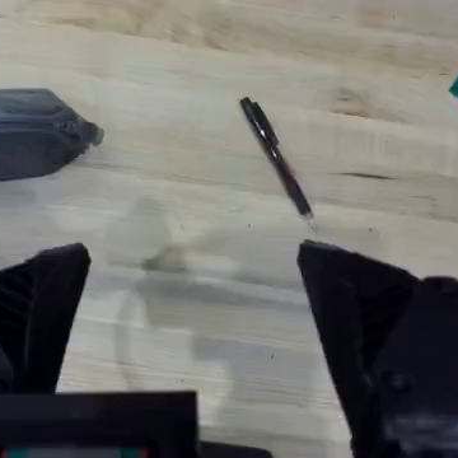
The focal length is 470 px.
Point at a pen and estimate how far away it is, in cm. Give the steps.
Location: (258, 122)
Edge pixels: (245, 98), (317, 229)
Apparent size = √((317 − 245)² + (229 − 98)²) = 149 px
Physical size ≈ 14.5 cm
Depth = focal length × physical size / apparent size = 470 × 14.5 / 149 = 45.7 cm
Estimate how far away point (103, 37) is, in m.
0.458
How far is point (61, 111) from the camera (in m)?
0.395
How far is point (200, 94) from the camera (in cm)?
45.8
